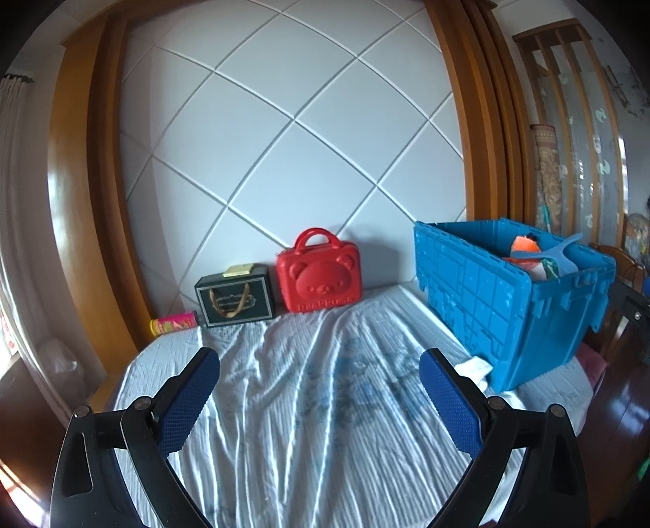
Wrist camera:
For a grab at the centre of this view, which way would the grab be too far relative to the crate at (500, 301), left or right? Left.
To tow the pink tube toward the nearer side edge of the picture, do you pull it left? Yes.
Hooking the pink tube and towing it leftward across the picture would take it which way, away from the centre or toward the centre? Away from the centre.
